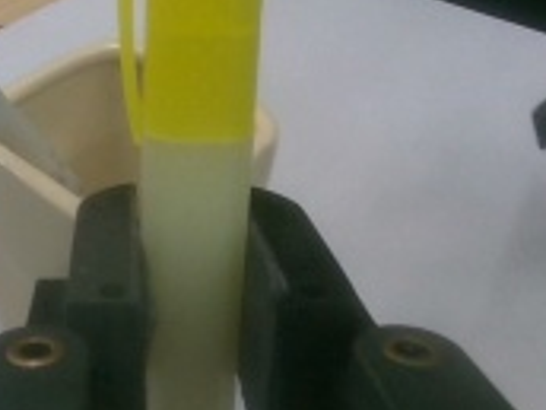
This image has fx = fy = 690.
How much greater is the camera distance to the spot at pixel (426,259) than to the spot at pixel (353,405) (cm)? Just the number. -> 27.9
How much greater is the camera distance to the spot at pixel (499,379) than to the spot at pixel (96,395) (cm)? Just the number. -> 23.6
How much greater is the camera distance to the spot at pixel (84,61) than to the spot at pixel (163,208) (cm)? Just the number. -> 15.2
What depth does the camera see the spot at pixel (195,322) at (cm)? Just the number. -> 9.0
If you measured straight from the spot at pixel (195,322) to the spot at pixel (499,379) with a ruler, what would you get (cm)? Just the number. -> 24.8
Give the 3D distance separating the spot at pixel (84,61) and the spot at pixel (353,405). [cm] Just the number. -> 19.4
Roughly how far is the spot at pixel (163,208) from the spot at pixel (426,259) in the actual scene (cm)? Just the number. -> 28.1
